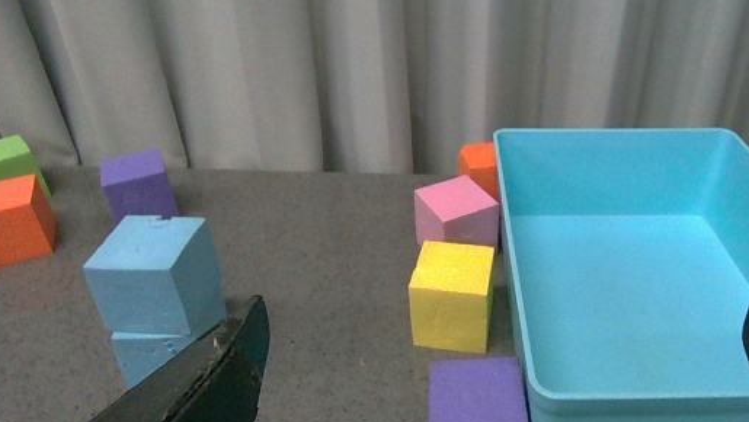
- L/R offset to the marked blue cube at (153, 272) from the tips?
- Left 7.9 inches.
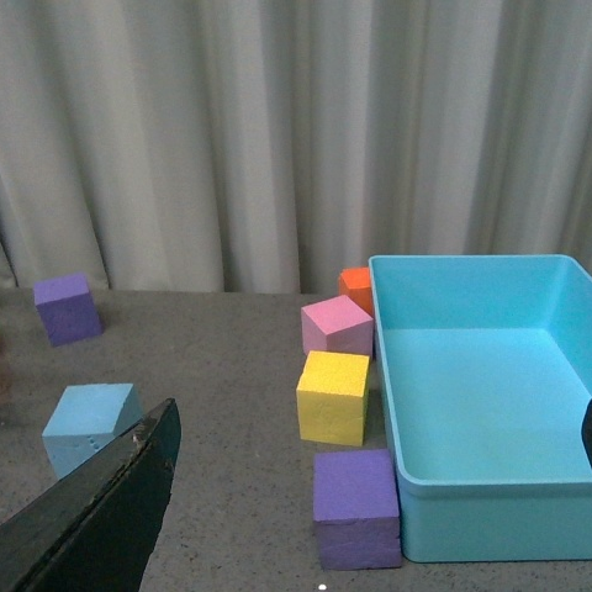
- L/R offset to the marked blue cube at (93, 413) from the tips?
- Left 8.3 inches.
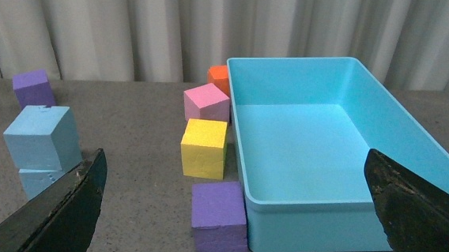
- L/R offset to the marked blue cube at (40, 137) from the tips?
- Left 8.0 inches.
